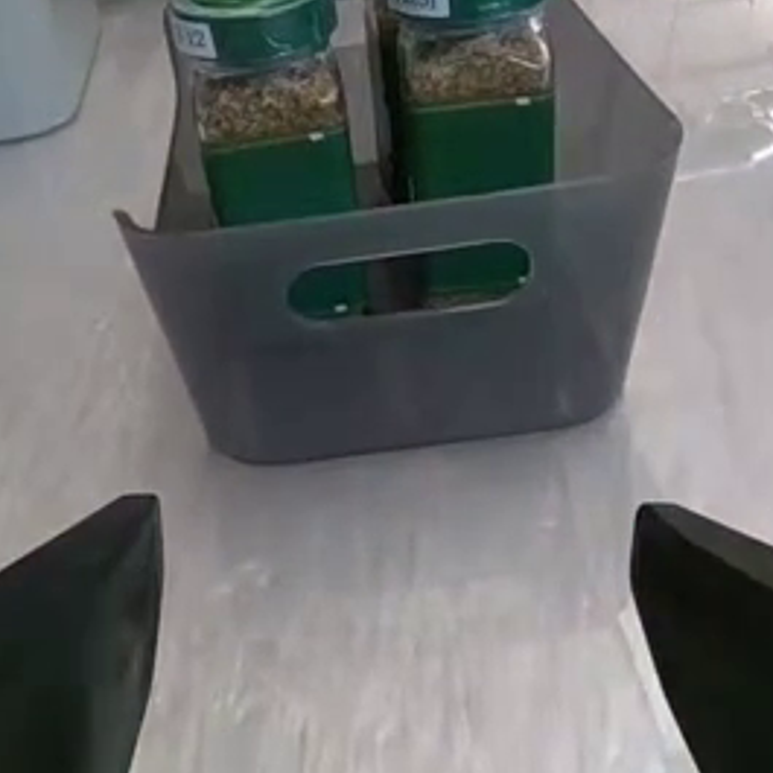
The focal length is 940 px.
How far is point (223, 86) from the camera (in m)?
0.26
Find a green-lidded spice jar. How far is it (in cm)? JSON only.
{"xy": [255, 18], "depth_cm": 24.7}
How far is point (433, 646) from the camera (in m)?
0.21
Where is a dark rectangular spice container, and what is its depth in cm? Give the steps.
Pixel: (313, 389)
Edge pixels: (162, 327), (673, 173)
Span in pixels = √((673 − 162)² + (327 − 173)²) = 534 px
Real span ≈ 12.8 cm
Distance = focal length × real span ÷ span in pixels = 940 × 12.8 ÷ 534 = 22.5 cm
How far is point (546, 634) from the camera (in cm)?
20.9
